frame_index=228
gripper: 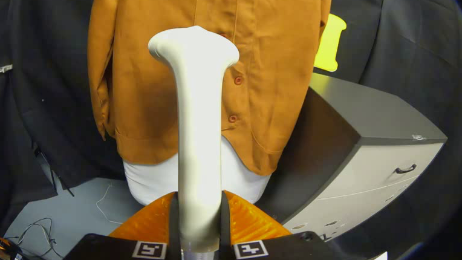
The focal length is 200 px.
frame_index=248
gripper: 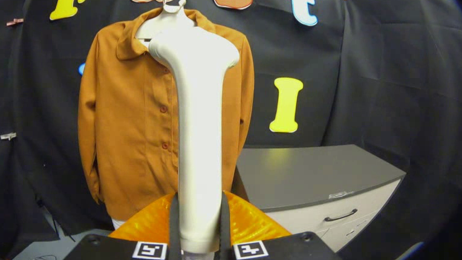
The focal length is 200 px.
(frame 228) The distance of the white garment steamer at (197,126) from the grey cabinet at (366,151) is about 255 mm.
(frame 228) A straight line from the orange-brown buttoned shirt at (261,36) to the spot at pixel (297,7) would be 98 mm long.
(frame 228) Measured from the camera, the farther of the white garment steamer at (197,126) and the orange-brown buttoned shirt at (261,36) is the orange-brown buttoned shirt.
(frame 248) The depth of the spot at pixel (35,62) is 546 mm.
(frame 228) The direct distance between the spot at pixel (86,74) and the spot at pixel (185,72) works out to 728 mm.
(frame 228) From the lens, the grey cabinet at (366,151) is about 241 mm away.
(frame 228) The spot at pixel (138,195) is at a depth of 420 mm.
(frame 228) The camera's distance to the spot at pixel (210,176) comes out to 123 mm.
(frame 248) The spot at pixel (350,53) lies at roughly 934 mm from the camera.
